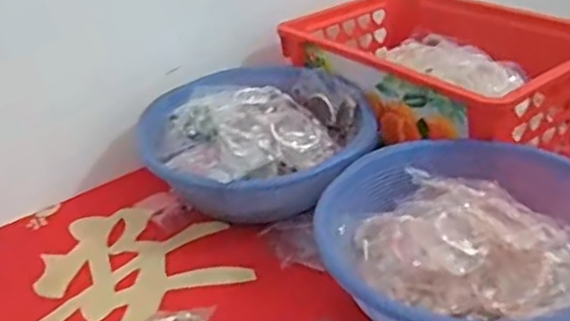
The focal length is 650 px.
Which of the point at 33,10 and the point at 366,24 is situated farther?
the point at 366,24

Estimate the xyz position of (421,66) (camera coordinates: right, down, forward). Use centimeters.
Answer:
(17.5, -12.1, 82.5)

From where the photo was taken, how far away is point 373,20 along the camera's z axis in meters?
0.949

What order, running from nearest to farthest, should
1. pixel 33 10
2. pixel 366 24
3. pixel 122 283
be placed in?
pixel 122 283, pixel 33 10, pixel 366 24

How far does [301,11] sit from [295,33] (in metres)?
0.067

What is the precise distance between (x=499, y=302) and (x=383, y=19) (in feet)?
1.832

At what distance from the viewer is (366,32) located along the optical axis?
0.947 m

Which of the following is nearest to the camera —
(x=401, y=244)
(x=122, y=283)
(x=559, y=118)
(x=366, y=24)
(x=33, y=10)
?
(x=401, y=244)

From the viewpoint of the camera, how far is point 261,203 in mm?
679

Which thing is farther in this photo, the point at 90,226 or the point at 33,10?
the point at 33,10

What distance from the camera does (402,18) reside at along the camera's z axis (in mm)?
954

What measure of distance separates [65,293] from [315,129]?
1.016 feet

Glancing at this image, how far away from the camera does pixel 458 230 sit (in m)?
0.547

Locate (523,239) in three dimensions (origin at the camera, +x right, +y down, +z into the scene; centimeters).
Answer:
(19.0, 6.2, 51.7)

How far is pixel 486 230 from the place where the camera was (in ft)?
1.751

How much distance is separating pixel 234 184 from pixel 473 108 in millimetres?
250

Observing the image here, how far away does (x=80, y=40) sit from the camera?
2.777 feet

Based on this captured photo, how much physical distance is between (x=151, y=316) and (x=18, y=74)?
39.8 cm

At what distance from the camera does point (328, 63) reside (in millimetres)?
825

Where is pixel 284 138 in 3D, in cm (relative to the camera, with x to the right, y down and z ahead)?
(0.0, -2.3, 69.4)

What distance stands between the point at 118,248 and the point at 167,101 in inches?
7.29

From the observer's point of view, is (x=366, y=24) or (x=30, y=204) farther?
(x=366, y=24)

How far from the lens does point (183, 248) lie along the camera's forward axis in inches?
27.48
